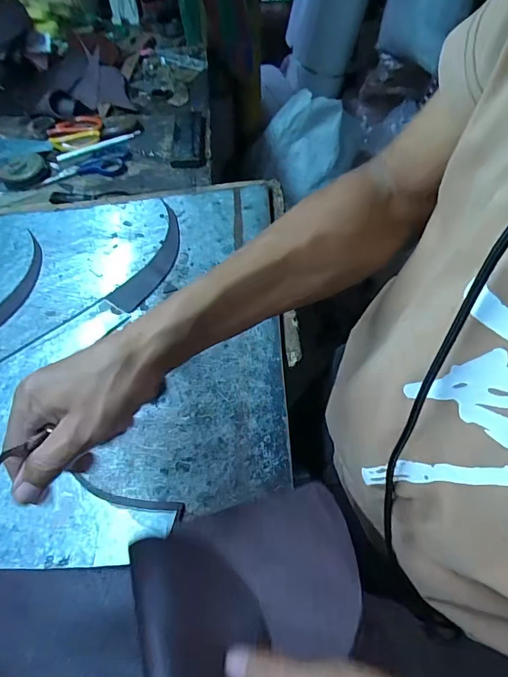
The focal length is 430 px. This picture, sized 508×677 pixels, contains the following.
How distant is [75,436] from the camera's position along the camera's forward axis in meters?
0.262

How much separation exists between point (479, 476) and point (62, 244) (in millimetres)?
602

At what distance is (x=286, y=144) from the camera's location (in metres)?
1.230

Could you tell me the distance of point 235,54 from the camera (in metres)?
1.111

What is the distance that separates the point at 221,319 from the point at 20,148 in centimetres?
69.1

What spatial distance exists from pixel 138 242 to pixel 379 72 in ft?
5.234

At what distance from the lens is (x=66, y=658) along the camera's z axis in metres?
0.369

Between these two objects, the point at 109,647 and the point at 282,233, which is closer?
the point at 282,233

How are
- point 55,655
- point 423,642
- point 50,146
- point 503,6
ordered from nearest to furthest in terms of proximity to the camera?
point 503,6
point 55,655
point 423,642
point 50,146

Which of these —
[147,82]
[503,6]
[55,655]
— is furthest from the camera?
[147,82]

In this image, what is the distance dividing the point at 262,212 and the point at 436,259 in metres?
0.378

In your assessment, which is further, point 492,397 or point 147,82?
point 147,82

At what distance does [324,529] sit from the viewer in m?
0.357

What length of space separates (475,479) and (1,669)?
41.6 centimetres

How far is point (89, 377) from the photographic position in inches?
10.61

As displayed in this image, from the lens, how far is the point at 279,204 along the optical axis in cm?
63.0

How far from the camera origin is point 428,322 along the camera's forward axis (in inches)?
10.40

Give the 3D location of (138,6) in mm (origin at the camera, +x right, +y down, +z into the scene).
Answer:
(-278, -797, 1025)

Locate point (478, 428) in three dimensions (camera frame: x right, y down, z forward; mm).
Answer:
(128, 52, 244)

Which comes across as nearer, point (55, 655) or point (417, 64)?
point (55, 655)

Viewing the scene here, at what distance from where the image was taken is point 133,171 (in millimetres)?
734

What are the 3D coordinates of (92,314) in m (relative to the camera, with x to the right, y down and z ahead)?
(-0.211, -0.031, 0.556)

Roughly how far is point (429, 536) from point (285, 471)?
166 millimetres
